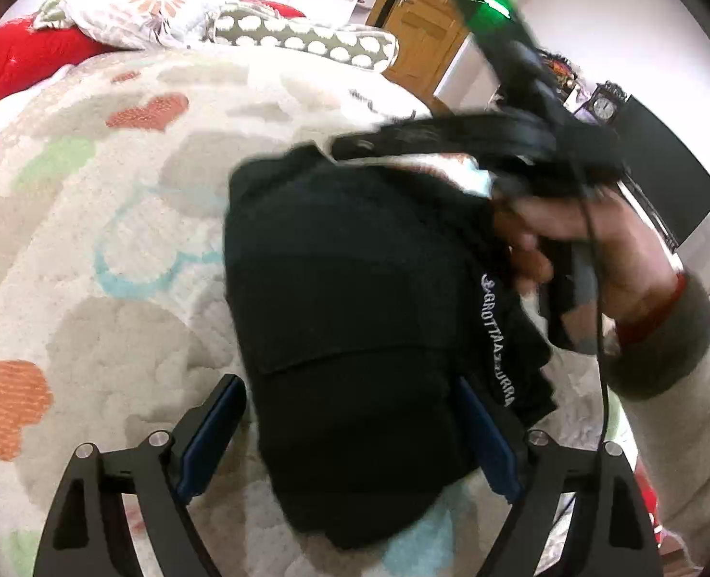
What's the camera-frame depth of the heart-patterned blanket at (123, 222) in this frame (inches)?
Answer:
5.4 inches.
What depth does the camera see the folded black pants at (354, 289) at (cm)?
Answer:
11.2 centimetres.
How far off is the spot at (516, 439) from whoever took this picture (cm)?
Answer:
6.8 centimetres.
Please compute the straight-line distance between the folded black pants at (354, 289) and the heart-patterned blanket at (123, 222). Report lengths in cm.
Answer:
14.8 centimetres.
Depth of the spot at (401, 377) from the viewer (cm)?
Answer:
10.1 centimetres.
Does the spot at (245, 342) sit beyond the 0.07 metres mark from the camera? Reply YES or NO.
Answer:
YES.
